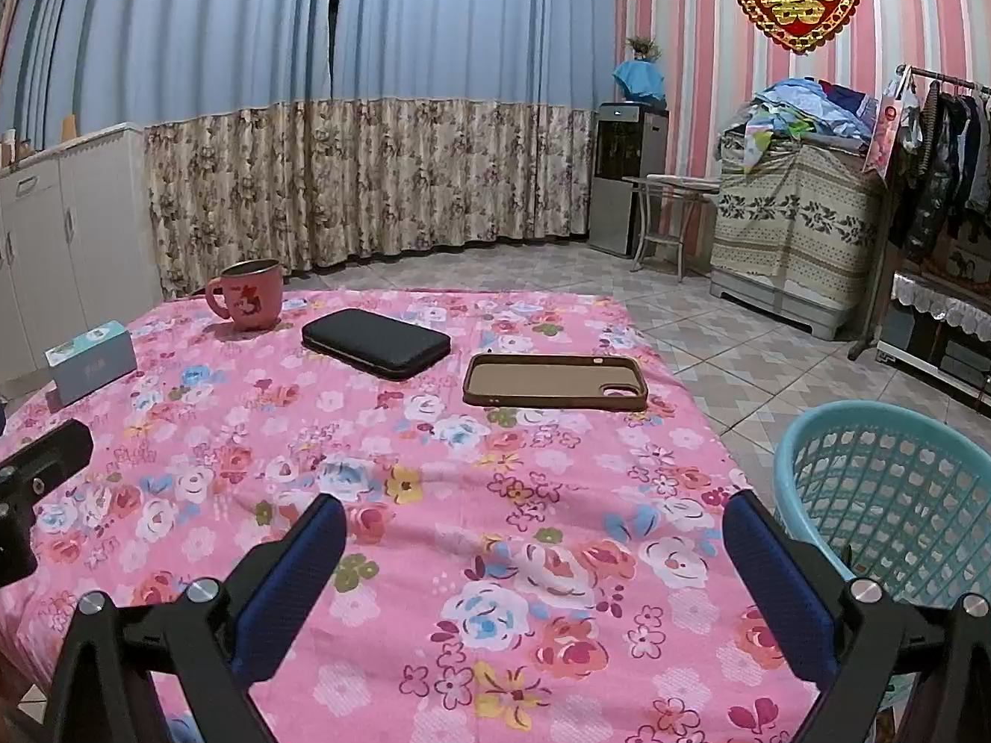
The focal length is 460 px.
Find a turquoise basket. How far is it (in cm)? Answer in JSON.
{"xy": [912, 511], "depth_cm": 29.8}
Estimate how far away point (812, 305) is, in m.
1.804
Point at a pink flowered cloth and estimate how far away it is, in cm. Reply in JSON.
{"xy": [396, 466], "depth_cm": 26.0}
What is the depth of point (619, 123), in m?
2.651
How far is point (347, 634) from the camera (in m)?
0.164
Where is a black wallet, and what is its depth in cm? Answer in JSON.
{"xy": [376, 341], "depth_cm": 41.4}
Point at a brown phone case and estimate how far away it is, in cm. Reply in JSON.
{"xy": [555, 381], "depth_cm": 39.0}
